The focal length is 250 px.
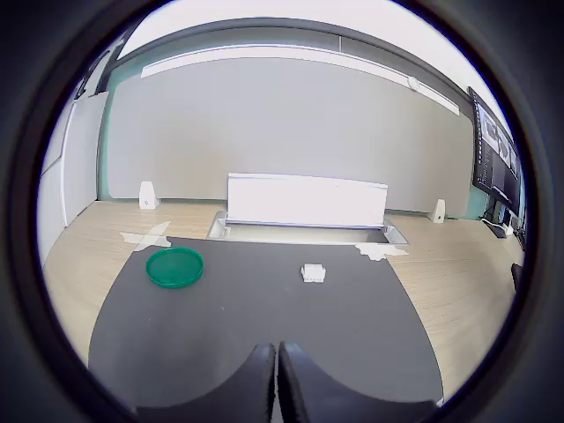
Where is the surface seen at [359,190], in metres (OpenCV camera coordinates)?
(0.143, -0.053, 0.465)

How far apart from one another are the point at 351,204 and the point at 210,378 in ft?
1.34

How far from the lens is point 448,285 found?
0.28 meters

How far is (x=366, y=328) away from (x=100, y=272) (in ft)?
1.20

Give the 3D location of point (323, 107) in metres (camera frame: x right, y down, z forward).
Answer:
(0.071, -0.200, 0.406)

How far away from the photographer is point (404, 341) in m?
0.20

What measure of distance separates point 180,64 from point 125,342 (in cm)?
47.5

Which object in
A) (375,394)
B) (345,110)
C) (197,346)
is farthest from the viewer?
(345,110)

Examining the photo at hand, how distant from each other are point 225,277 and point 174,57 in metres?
0.43

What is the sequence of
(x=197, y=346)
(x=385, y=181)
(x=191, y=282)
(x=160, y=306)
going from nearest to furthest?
(x=197, y=346) → (x=160, y=306) → (x=191, y=282) → (x=385, y=181)

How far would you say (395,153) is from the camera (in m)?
0.45

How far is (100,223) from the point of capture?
0.38m

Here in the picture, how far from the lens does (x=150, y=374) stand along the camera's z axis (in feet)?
0.43

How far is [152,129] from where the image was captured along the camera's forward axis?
39.9 cm

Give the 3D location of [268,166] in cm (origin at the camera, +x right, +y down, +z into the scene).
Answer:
(-3.0, -9.4, 45.2)

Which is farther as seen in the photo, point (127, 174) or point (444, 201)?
point (444, 201)

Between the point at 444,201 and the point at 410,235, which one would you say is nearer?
the point at 410,235

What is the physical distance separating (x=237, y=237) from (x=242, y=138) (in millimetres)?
182

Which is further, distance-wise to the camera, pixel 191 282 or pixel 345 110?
pixel 345 110

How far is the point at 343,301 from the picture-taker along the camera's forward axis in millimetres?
269

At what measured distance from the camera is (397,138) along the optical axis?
432mm

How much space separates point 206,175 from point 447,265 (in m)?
0.48

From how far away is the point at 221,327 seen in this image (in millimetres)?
219
